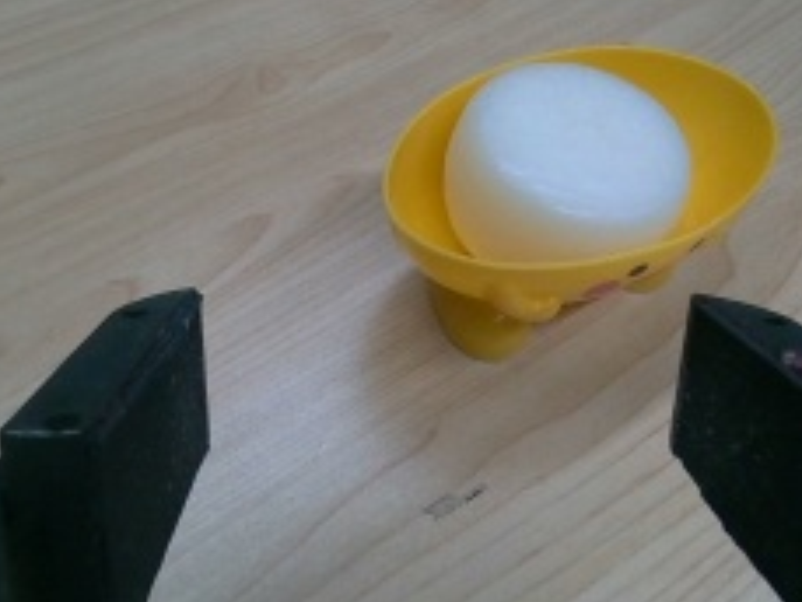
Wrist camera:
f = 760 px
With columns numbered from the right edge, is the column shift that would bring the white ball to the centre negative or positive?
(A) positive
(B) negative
(A)
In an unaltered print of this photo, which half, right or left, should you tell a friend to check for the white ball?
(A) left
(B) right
(B)
